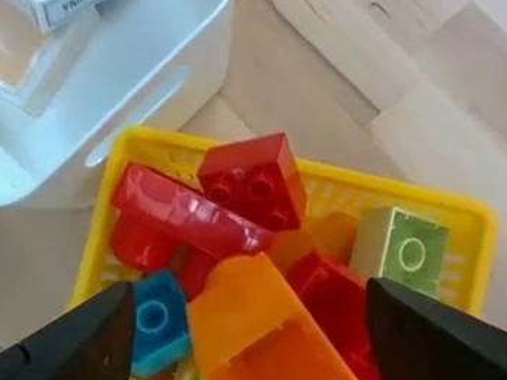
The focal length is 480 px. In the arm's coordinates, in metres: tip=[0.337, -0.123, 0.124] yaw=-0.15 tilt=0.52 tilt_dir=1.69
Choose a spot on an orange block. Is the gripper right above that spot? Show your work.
Orange block: pixel (274, 373)
Where the gripper would land: (264, 304)
Offset right in the picture ≈ 0.003 m
Offset up in the picture ≈ -0.017 m
Picture right, in the arm's axes = (cos(yaw), sin(yaw)) = (cos(-0.15), sin(-0.15)) = (0.989, -0.149)
Picture up, in the arm's axes = (-sin(yaw), cos(yaw)) = (0.149, 0.989)
Move = offset right · picture right + offset up · picture up = 0.003 · (0.989, -0.149) + (-0.017) · (0.149, 0.989) = (0.000, -0.017) m
New position = tip + move = (0.337, -0.123) + (0.000, -0.017) = (0.337, -0.140) m
Distance to move = √(0.000² + (-0.017)²) = 0.017 m
Lined up (within 0.02 m)? 0.017 < 0.02, so yes
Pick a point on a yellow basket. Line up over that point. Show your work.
Yellow basket: pixel (346, 191)
Where the gripper would land: (264, 304)
Offset right in the picture ≈ 0.030 m
Offset up in the picture ≈ 0.043 m
Picture right, in the arm's axes = (cos(yaw), sin(yaw)) = (cos(-0.15), sin(-0.15)) = (0.989, -0.149)
Picture up, in the arm's axes = (-sin(yaw), cos(yaw)) = (0.149, 0.989)
Move = offset right · picture right + offset up · picture up = 0.030 · (0.989, -0.149) + 0.043 · (0.149, 0.989) = (0.036, 0.038) m
New position = tip + move = (0.337, -0.123) + (0.036, 0.038) = (0.373, -0.085) m
Distance to move = √(0.036² + 0.038²) = 0.052 m
Lined up to begin with (within 0.02 m)? 0.052 ≥ 0.02, so no
